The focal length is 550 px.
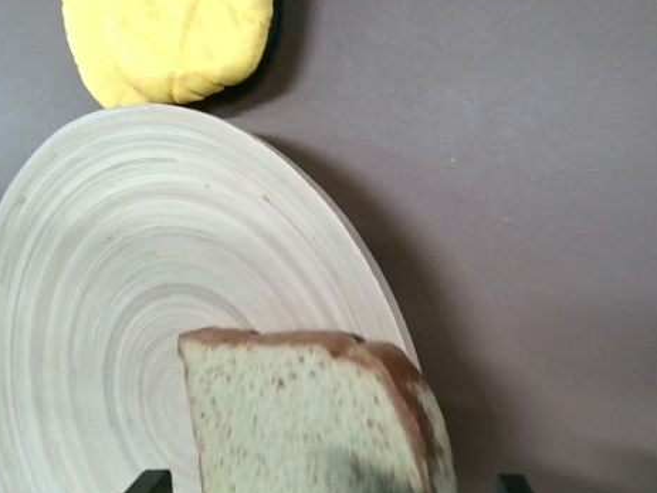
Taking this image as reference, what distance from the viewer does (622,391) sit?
0.19 metres

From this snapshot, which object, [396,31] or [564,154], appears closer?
[564,154]

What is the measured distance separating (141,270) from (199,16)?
12.6cm

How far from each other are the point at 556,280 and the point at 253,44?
0.519ft

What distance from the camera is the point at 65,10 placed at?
31.0cm

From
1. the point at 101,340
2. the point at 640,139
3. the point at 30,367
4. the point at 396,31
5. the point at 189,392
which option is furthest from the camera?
the point at 30,367

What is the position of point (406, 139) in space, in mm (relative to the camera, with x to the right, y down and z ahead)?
(33, -44, 229)

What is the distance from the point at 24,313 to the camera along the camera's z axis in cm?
33.4

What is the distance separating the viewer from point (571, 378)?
0.641 ft

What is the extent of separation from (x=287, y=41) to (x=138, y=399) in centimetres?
20.1

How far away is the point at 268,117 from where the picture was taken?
0.875 feet

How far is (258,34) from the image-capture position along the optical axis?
24.1 cm

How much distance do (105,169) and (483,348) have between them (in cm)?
20.1

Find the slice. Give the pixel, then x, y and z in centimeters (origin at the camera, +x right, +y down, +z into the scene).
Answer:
(322, 469), at (-0.2, 8.3, 19.9)

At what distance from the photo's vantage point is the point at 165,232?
276 mm

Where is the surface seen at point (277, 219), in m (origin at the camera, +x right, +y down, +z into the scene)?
(-0.021, -0.011, 0.232)

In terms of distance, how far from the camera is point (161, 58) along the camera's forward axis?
0.846 feet
